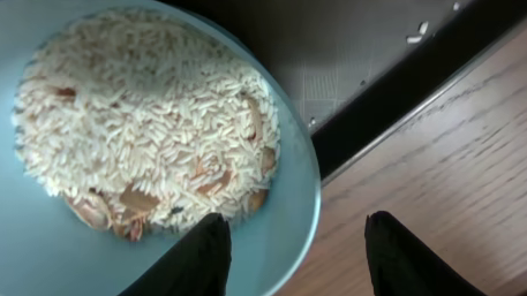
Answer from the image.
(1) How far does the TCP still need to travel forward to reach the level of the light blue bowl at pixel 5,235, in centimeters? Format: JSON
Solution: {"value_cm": 2.5}
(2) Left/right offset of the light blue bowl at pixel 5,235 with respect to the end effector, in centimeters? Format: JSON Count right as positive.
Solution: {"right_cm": -10.1}
